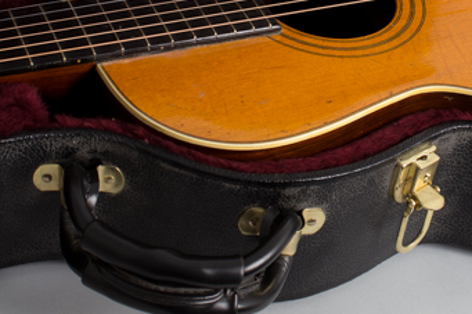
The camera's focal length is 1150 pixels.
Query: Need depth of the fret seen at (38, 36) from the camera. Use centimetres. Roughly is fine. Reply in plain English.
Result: Looking through the camera, the fret seen at (38, 36) is about 72 cm away.
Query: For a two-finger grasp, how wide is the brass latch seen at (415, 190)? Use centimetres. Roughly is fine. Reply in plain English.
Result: From the image, the width of the brass latch seen at (415, 190) is estimated at 3 cm.
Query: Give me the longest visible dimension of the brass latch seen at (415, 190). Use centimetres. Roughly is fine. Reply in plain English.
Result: Tip to tip, the brass latch seen at (415, 190) measures about 7 cm.
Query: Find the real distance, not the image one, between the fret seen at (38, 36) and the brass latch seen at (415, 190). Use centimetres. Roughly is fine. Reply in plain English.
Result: The direct distance between the fret seen at (38, 36) and the brass latch seen at (415, 190) works out to 26 cm.
